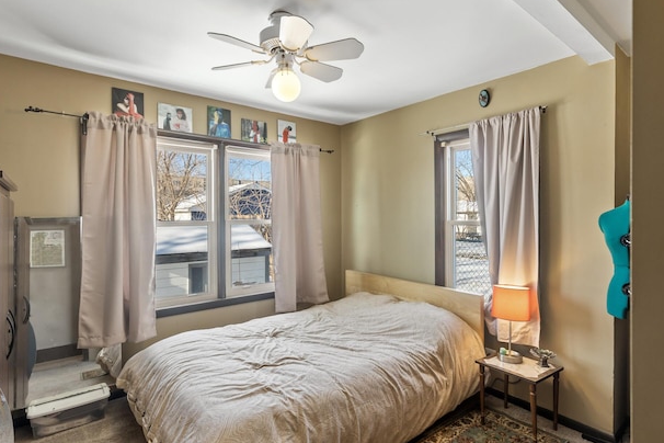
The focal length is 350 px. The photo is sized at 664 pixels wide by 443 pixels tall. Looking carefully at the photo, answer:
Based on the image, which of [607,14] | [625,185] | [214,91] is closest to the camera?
[607,14]

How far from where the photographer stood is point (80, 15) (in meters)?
2.03

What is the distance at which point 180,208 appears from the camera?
3.38 m

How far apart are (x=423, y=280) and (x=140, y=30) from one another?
3036 millimetres

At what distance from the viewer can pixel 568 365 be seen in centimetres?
250

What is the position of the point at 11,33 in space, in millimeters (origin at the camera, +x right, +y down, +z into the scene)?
(-2008, -1178, 2232)

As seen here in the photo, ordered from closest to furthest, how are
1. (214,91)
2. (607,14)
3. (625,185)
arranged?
1. (607,14)
2. (625,185)
3. (214,91)

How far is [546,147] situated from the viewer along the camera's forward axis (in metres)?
2.62

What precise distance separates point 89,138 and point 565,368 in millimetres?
3952

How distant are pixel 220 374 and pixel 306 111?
279 cm

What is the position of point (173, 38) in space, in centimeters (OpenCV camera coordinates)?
(-102, -118, 228)

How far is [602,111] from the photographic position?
2.34 meters

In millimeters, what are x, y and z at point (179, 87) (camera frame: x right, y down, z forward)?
(-1345, -1183, 3114)

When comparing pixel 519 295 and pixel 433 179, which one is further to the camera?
pixel 433 179

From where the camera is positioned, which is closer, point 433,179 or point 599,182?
point 599,182

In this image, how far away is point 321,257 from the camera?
397cm

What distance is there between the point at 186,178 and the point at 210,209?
1.24 feet

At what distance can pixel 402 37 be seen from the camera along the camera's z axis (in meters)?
2.26

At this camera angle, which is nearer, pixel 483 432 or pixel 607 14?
pixel 607 14

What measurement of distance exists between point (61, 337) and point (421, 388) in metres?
2.68

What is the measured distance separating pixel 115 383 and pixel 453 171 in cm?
336

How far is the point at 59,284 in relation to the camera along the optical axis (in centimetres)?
272

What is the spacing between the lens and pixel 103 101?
9.45 ft
